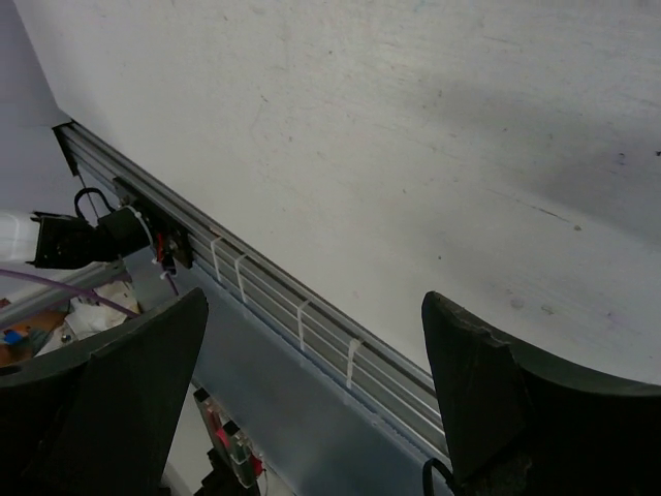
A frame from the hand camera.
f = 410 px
> Tell me how far into the scene the spot at x=376, y=101 sits, measured from the camera. (in cm) Answer in JSON.
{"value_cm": 21.5}
> Tell me how far into the scene the spot at x=624, y=234 sits, measured from the camera. (in cm) Answer in JSON.
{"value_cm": 16.0}
> Tell me how far into the scene the spot at x=644, y=279 sits, measured from the camera. (in cm) Answer in JSON.
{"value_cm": 16.3}
